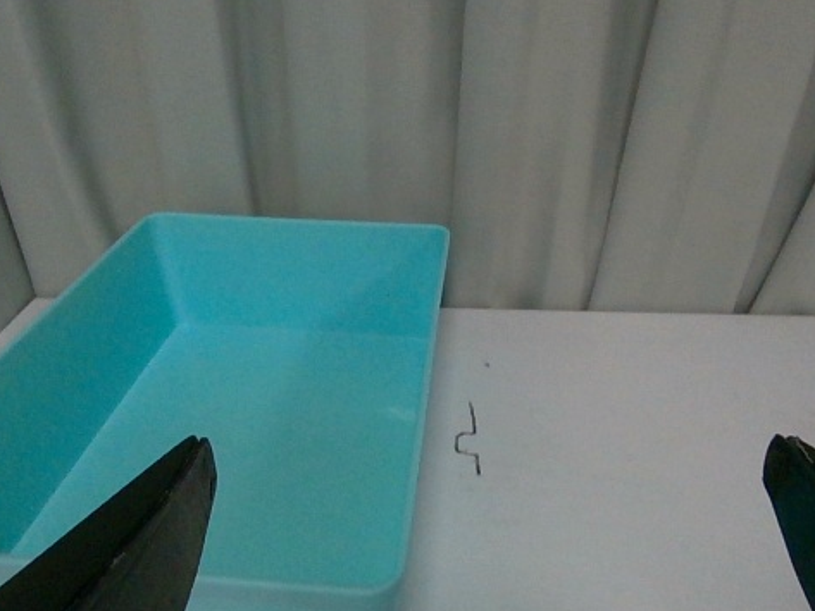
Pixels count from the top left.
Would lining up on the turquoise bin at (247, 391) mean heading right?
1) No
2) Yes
1
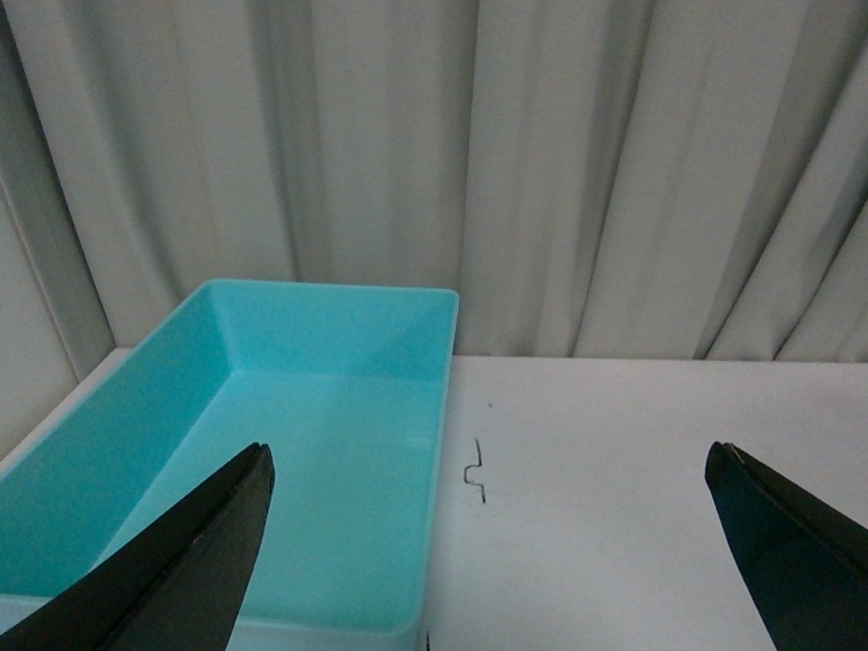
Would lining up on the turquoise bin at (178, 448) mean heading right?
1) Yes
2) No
2
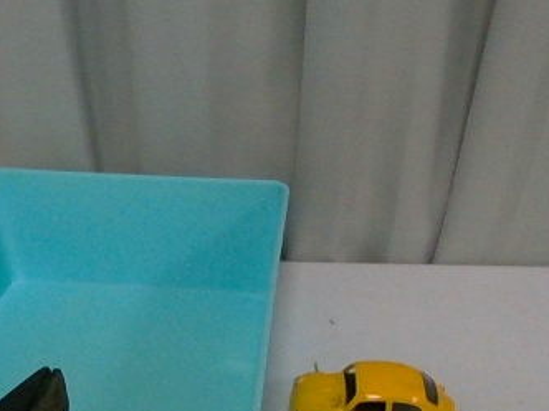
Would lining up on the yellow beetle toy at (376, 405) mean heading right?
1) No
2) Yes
2
